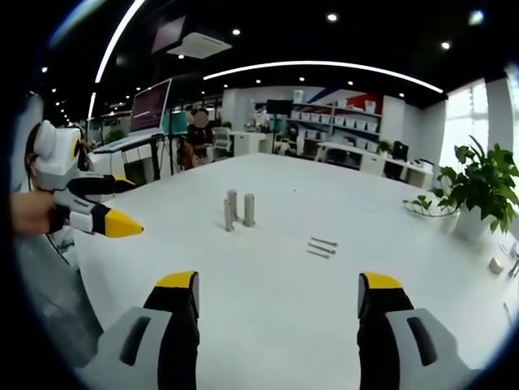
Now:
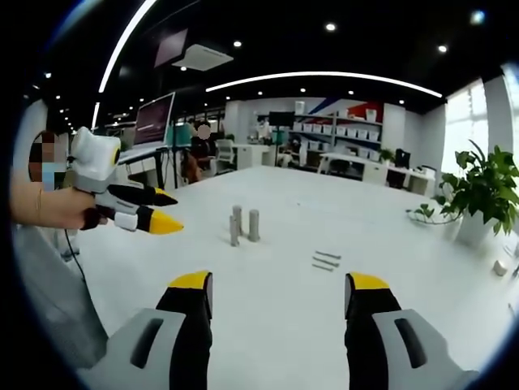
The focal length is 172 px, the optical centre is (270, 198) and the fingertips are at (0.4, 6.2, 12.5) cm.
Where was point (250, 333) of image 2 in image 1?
[245, 321]
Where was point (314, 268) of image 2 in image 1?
[310, 254]
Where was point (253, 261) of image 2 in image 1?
[248, 246]
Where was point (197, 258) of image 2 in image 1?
[190, 246]
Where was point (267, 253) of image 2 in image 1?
[262, 238]
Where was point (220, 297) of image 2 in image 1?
[212, 286]
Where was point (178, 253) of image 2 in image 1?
[171, 240]
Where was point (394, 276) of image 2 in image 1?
[393, 266]
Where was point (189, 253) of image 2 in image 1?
[182, 239]
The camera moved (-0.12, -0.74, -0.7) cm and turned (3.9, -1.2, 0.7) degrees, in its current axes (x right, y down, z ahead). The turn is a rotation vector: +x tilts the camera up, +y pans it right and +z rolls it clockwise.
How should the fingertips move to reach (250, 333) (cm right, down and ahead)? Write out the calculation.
In image 1: (245, 321)
Lens distortion: too large to triangulate
Depth by eye ~ 15.8 cm
Right of the camera ~ -2.4 cm
Down from the camera ~ 16.2 cm
Offset = (right, down, depth) - fingertips = (-2.4, 16.2, 15.8) - (0.4, 6.2, 12.5) = (-2.8, 10.0, 3.3) cm
Between the fingers? no
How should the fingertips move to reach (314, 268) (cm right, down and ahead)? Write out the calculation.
In image 1: (310, 254)
Lens distortion: small
Corrected for the turn = (310, 254) rotated by (-3.9, 1.2, -0.7) degrees = (316, 267)
Parallax in x = 316 - 314 = 2 px, too small to triangulate
Depth by eye ~ 27.9 cm
Right of the camera ~ 7.8 cm
Down from the camera ~ 12.3 cm
Offset = (right, down, depth) - fingertips = (7.8, 12.3, 27.9) - (0.4, 6.2, 12.5) = (7.4, 6.1, 15.4) cm
Between the fingers? no
